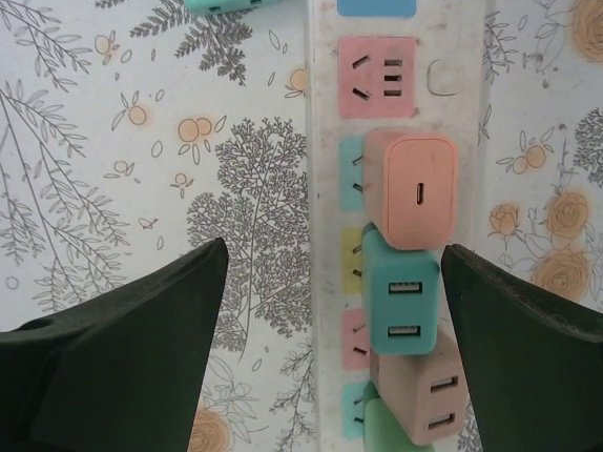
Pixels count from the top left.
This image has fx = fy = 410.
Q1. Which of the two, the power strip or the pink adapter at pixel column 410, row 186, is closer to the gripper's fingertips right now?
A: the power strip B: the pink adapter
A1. B: the pink adapter

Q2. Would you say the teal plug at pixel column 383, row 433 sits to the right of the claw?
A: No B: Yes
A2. B: Yes

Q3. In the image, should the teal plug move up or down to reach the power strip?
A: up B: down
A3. A: up

